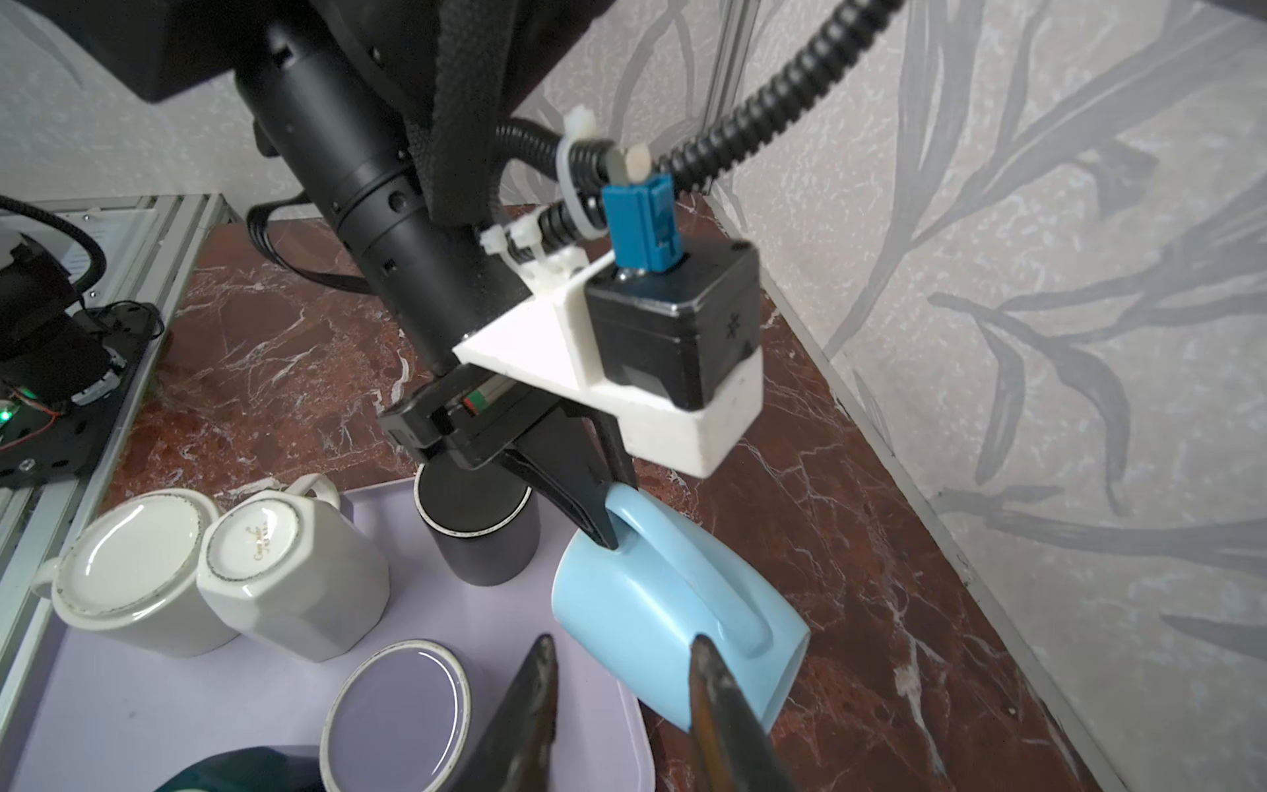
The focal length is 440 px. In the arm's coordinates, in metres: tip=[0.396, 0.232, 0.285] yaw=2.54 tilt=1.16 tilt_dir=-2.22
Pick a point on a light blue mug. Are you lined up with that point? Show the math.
Light blue mug: pixel (635, 598)
Where the gripper would land if lowered vertically: (573, 748)
Error right in the image ≈ 0.019 m
Error up in the image ≈ 0.042 m
Image right, in the arm's axes = (cos(yaw), sin(yaw)) = (cos(2.54), sin(2.54)) = (-0.824, 0.566)
Image up, in the arm's axes = (-sin(yaw), cos(yaw)) = (-0.566, -0.824)
Move = error right × image right + error up × image up = 0.019 × (-0.824, 0.566) + 0.042 × (-0.566, -0.824) = (-0.039, -0.024) m
Goal = tip + move = (0.396, 0.232) + (-0.039, -0.024) = (0.357, 0.208) m
Distance to move = √((-0.039)² + (-0.024)²) = 0.046 m
Lined up (within 0.02 m)? 0.046 ≥ 0.02, so no
